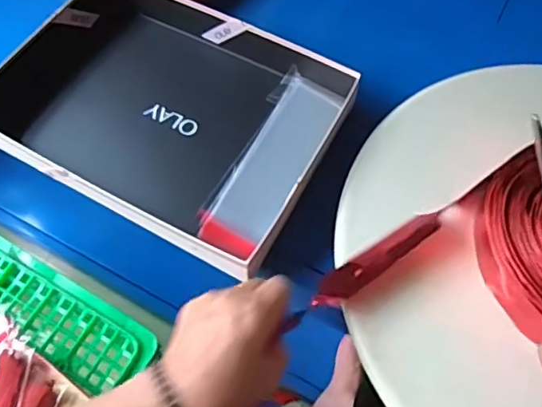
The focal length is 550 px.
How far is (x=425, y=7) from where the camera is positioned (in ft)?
1.994

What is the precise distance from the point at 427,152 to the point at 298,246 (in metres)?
0.151

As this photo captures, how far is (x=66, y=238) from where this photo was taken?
1263 mm

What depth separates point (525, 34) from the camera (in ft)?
2.038

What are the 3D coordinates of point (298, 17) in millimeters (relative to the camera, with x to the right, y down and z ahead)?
(31, -205, 591)

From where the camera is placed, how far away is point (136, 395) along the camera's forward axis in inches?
14.30

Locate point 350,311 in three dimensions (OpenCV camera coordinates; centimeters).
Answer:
(6.2, 8.3, 44.8)

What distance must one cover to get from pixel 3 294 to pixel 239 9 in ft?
1.552

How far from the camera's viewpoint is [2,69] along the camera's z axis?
1.723ft

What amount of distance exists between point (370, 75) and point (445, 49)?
0.100 m

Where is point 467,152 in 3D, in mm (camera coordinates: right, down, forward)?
(188, -51, 525)

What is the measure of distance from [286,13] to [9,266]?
1.613 feet

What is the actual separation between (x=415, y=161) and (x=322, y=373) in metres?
0.480

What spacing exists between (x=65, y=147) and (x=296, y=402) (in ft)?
1.791

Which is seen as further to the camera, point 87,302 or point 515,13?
point 87,302

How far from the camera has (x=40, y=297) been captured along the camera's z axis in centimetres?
72.8

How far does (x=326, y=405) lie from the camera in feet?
2.811

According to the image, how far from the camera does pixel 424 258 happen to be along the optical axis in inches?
17.75

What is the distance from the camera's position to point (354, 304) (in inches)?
17.63
